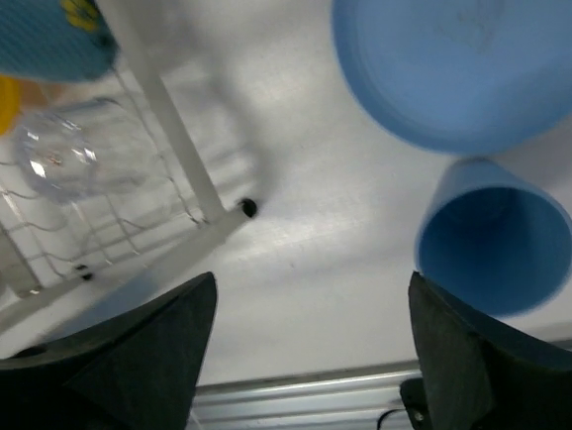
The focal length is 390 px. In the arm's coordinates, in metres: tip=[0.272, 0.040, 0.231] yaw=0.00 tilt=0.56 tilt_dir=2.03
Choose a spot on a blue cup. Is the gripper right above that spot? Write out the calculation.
Blue cup: at (498, 243)
Where the gripper would land: (388, 168)
Error right in the image ≈ 0.094 m
Error up in the image ≈ -0.046 m
Image right, in the arm's axes = (cos(yaw), sin(yaw)) = (cos(0.00), sin(0.00)) = (1.000, 0.000)
Image up, in the arm's axes = (-sin(yaw), cos(yaw)) = (0.000, 1.000)
Move = error right * image right + error up * image up = 0.094 * (1.000, 0.000) + (-0.046) * (0.000, 1.000) = (0.094, -0.046) m
Goal = tip + move = (0.272, 0.040) + (0.094, -0.046) = (0.366, -0.006) m
Length of the move = sqrt(0.094^2 + (-0.046)^2) = 0.105 m
Lined up (within 0.02 m)? 0.105 >= 0.02, so no
